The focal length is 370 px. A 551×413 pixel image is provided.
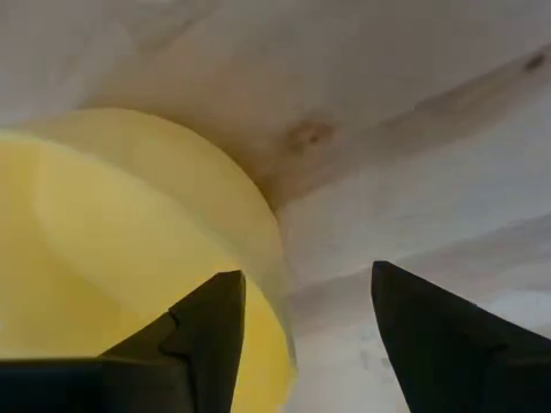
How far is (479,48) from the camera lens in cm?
9.2

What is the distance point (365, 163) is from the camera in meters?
0.12

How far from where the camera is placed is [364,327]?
16.5 centimetres

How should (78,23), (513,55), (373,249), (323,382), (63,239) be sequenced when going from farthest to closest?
(323,382), (63,239), (373,249), (78,23), (513,55)

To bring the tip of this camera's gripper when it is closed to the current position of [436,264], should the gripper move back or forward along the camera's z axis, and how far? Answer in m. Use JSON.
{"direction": "forward", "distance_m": 0.025}

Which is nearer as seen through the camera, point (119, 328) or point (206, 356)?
point (206, 356)

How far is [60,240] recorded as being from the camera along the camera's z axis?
6.30 inches

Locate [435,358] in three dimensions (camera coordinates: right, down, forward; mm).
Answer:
(31, 30, 72)

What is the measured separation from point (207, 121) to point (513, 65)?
8.7 cm

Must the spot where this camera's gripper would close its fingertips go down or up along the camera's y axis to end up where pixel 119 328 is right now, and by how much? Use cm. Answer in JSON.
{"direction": "down", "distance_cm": 3.7}

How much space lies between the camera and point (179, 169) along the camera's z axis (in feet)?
0.34

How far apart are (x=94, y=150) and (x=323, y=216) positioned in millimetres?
77

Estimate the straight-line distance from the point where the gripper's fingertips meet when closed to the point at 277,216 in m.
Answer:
0.04

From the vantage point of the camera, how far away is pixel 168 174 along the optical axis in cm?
9.8

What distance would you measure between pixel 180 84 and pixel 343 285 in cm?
9.8

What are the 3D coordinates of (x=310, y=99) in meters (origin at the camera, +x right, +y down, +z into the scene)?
(0.010, -0.032, 0.110)

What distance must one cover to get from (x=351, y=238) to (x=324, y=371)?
94mm

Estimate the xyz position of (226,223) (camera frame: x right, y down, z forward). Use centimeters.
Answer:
(-1.3, 0.5, 10.2)

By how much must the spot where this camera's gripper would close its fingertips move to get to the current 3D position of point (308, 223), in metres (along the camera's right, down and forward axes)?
(0.003, -0.014, 0.028)

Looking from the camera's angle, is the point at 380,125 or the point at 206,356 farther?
the point at 380,125

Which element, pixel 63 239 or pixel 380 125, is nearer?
pixel 380 125

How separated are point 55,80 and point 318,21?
0.09m

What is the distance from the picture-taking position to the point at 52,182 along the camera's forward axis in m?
0.14

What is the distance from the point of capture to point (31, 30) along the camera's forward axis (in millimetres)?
118

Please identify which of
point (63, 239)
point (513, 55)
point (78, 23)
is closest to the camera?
point (513, 55)

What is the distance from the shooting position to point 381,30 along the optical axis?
0.10m

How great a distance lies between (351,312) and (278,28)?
11.6 cm
